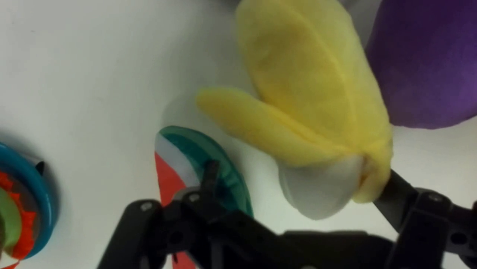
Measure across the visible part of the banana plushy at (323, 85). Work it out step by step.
Physical size ≈ 6.1 cm
Edges: (258, 148), (362, 48)
Size in the image = sqrt((362 - 258)^2 + (148 - 48)^2) = 144 px
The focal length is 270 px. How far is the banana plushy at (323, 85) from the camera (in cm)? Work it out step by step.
Depth = focal length * physical size / size in the image = 270 * 6.1 / 144 = 11.4 cm
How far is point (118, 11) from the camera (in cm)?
16.4
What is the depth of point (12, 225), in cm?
17.4
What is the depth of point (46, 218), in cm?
18.9
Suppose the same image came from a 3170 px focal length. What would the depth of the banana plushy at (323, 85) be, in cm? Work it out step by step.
Depth = focal length * physical size / size in the image = 3170 * 6.1 / 144 = 134.3 cm
